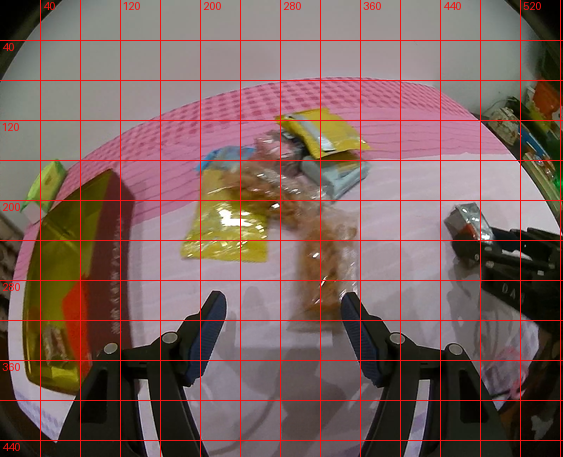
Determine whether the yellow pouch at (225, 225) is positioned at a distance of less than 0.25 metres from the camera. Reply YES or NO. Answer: YES
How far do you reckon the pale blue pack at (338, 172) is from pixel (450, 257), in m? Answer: about 0.133 metres
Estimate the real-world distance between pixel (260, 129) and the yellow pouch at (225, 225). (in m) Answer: about 0.163 metres
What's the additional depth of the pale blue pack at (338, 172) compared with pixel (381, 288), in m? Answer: about 0.041 metres
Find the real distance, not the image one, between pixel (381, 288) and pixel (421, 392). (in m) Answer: about 0.091 metres
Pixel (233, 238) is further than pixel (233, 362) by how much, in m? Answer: about 0.044 metres
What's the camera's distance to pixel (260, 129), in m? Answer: about 0.265 metres
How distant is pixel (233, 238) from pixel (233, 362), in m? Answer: about 0.097 metres
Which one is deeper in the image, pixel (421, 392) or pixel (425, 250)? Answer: pixel (425, 250)
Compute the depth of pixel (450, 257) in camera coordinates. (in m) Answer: about 0.154 metres
